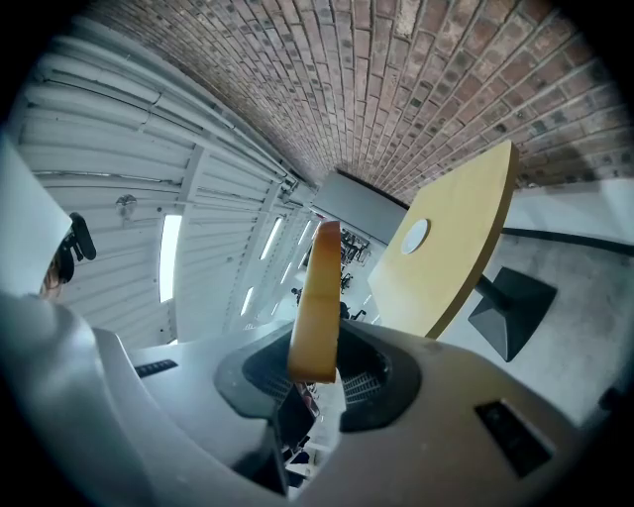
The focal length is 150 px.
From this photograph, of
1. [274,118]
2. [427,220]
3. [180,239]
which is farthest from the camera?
[180,239]

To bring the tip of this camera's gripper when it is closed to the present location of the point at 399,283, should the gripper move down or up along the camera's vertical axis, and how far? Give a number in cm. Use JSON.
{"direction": "down", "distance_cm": 6.0}

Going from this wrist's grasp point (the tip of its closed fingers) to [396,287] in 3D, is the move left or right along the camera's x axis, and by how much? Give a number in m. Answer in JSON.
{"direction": "right", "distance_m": 0.290}

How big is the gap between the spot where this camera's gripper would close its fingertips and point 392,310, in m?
0.429

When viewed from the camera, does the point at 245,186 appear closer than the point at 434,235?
No

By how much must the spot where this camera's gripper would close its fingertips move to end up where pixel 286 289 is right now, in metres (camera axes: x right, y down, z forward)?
(-1.158, 1.424, 5.533)

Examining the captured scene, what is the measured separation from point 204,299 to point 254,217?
2338 millimetres

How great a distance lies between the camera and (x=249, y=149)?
5.352ft

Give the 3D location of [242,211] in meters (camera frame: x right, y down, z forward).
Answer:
(-1.558, -0.844, 2.877)

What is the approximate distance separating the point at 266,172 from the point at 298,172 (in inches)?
50.74

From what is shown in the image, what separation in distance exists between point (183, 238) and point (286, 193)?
290.0 cm

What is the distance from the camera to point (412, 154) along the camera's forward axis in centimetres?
73.9

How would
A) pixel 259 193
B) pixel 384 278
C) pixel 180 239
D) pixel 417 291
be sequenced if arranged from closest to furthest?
pixel 417 291 < pixel 384 278 < pixel 180 239 < pixel 259 193

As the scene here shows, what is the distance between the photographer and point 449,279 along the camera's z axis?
0.864 feet

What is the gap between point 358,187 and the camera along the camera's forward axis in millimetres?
1730

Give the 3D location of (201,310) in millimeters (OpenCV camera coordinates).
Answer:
(-2861, 1462, 3029)

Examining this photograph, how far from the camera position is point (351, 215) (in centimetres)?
180.3

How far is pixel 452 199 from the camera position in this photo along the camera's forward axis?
1.222ft

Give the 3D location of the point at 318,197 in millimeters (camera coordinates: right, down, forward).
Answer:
(22, -692, 1840)

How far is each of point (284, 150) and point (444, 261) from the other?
7.937ft

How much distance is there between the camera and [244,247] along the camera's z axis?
3650 millimetres

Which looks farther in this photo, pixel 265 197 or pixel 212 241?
pixel 265 197

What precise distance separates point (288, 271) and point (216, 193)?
13.607 feet

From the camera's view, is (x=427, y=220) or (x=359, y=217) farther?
(x=359, y=217)

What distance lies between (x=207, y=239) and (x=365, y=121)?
2865mm

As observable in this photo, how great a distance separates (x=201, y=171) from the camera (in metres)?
1.395

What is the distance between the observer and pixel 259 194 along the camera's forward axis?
10.134 feet
